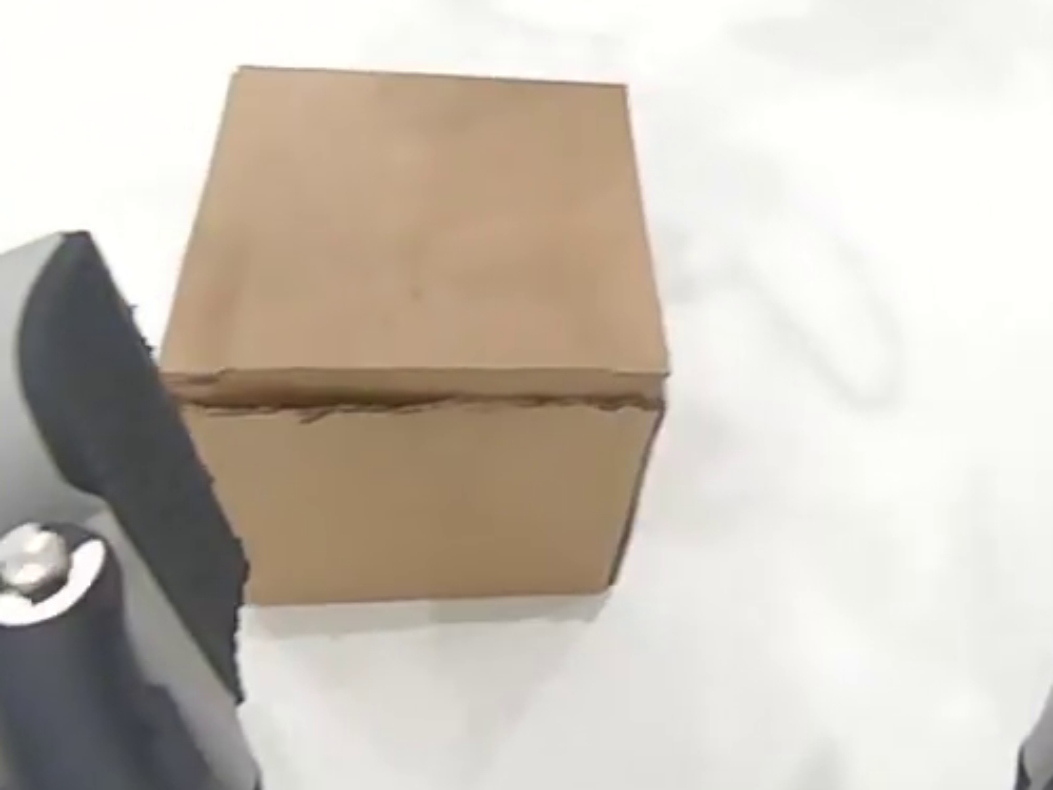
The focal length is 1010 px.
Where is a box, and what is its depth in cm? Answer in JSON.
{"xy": [415, 323], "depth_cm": 16.6}
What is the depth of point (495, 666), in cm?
21.3
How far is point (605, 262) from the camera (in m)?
0.18
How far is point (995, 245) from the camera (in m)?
0.32
